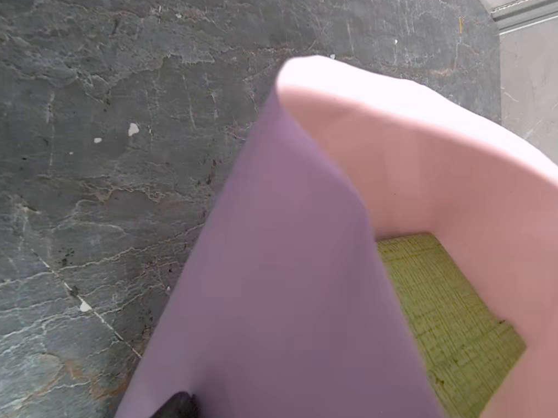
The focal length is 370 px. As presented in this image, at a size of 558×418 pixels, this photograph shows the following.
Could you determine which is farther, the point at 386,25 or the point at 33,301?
the point at 386,25

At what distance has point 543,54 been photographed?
0.592 metres

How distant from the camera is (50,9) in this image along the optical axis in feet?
0.569

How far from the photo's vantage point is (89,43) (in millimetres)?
182

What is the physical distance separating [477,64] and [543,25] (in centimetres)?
21.3

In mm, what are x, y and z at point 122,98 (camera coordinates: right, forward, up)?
(-71, 191, 49)

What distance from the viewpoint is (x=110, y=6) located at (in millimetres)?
188

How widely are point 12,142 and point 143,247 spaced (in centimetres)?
6.4

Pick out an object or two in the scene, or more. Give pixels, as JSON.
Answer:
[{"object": "olive ribbed gift box", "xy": [442, 314]}]

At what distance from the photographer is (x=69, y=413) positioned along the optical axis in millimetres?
175

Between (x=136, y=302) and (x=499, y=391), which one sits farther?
(x=136, y=302)

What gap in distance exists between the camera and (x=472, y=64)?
509 mm

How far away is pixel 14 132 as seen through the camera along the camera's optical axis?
6.51 inches

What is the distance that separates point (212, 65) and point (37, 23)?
0.259 feet

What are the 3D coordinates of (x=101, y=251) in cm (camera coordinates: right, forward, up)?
(-7.7, 18.4, -1.8)

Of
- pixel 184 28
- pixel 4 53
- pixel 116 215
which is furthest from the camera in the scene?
pixel 184 28

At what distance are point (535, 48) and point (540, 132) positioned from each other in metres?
0.146

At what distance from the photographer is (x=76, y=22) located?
0.589 ft
